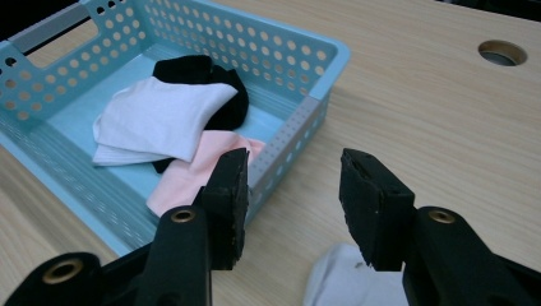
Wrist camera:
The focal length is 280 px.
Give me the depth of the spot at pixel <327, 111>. I'd say 29.0 centimetres.
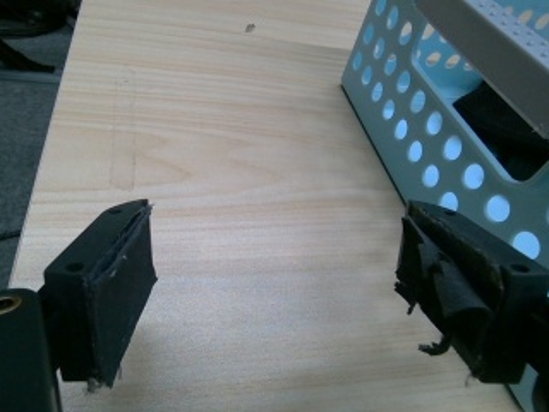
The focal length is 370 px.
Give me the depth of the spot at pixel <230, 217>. I'd say 15.3 centimetres.
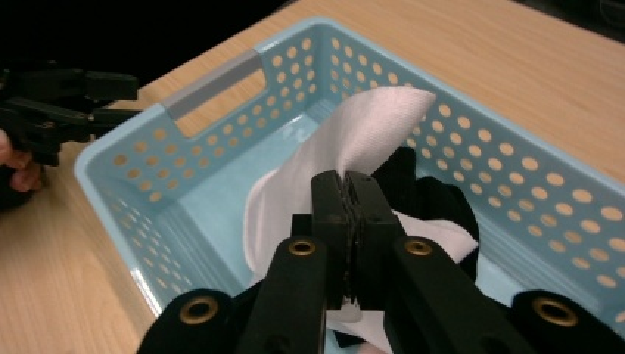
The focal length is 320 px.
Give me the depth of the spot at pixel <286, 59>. I'd say 25.8 centimetres.
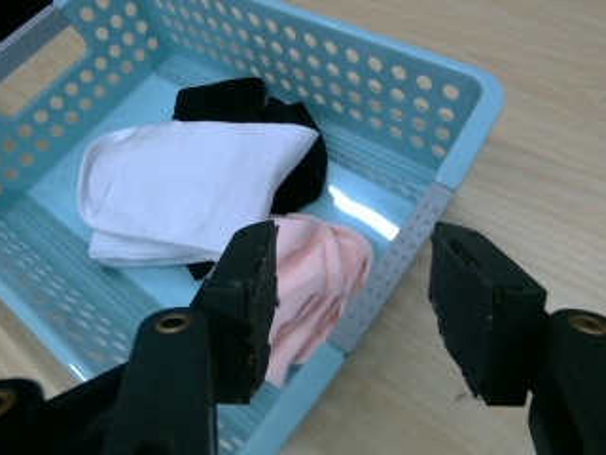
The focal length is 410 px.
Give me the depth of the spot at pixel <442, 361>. I'd say 21.4 centimetres.
